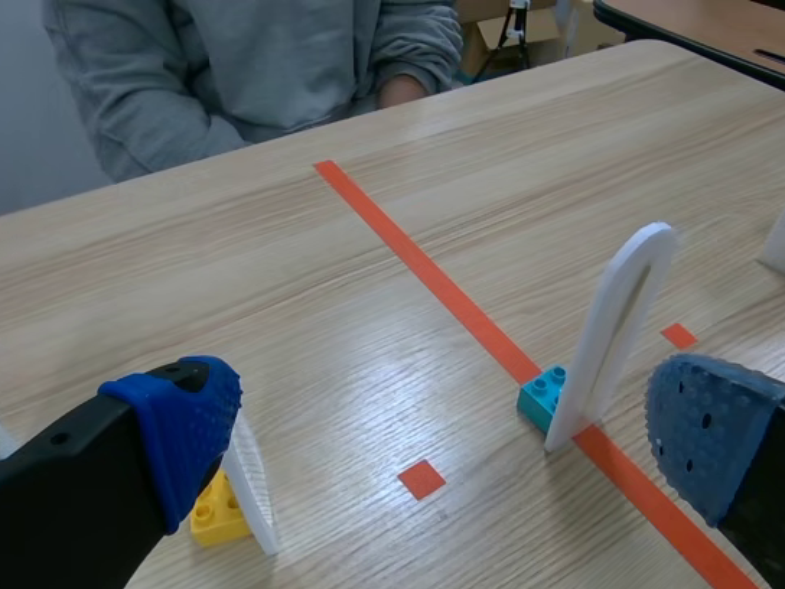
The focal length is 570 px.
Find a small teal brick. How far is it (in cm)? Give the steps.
Position in the image: (540, 396)
Endpoints: (529, 421), (550, 368)
Size in pixels = sqrt((550 - 529)^2 + (421 - 368)^2) = 57 px
True size ≈ 3.5 cm
Depth = focal length * true size / size in pixels = 570 * 3.5 / 57 = 35.0 cm
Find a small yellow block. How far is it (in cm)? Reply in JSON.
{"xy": [215, 520], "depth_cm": 28.3}
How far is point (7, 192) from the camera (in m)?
1.06
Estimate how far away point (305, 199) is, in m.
0.49
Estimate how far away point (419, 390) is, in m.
0.36
